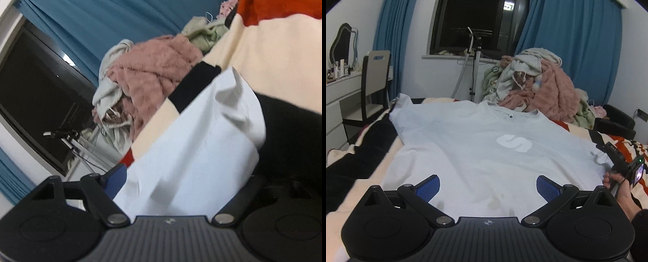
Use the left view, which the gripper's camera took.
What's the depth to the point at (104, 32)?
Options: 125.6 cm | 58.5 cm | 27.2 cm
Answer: 125.6 cm
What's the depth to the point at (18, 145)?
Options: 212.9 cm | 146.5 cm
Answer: 146.5 cm
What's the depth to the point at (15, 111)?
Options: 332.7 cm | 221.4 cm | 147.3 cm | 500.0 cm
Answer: 147.3 cm
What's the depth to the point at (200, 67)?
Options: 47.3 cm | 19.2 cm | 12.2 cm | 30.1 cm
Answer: 30.1 cm
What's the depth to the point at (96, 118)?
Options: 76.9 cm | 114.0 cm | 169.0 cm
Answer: 114.0 cm
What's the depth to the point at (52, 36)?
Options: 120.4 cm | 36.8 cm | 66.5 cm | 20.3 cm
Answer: 120.4 cm
